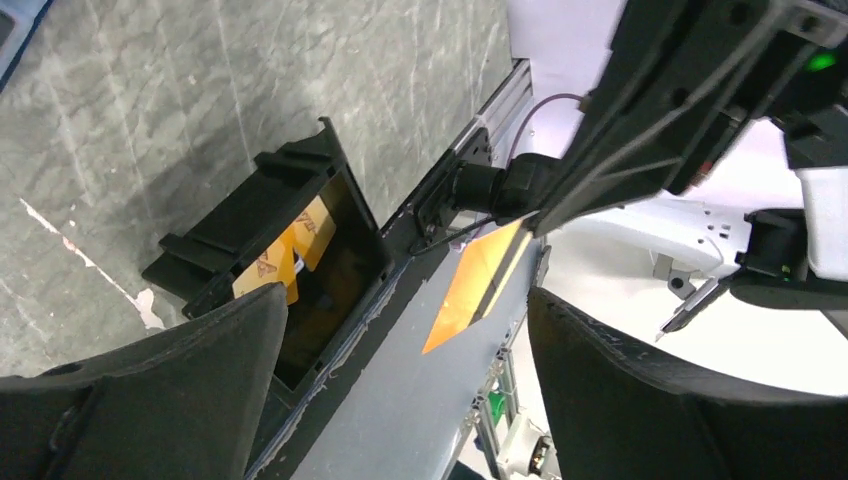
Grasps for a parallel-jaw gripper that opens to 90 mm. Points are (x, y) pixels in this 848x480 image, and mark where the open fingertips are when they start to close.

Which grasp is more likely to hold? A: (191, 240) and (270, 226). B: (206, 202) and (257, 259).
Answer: B

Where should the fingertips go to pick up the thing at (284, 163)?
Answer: [[213, 190], [279, 242]]

